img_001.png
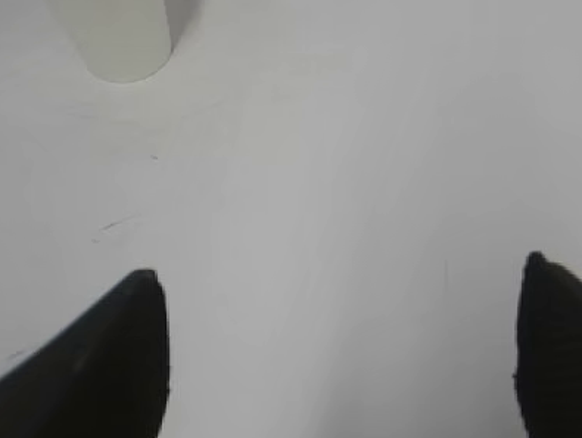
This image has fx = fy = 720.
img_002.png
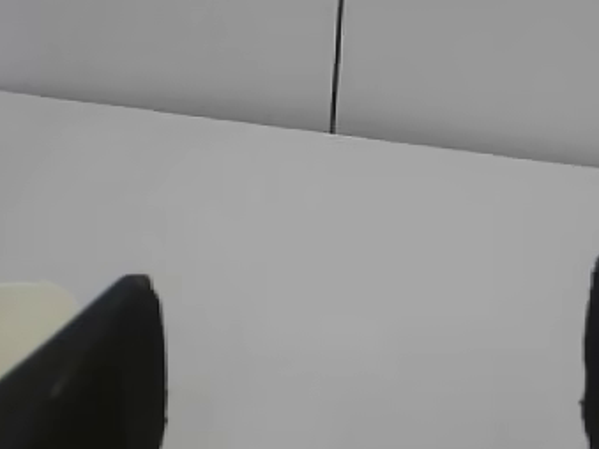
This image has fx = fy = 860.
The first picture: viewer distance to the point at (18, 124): 439mm
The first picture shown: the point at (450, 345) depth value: 346mm
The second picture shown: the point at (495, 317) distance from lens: 524mm
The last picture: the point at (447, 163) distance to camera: 669mm
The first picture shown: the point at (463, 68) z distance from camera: 433mm
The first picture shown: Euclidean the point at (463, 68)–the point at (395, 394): 206mm
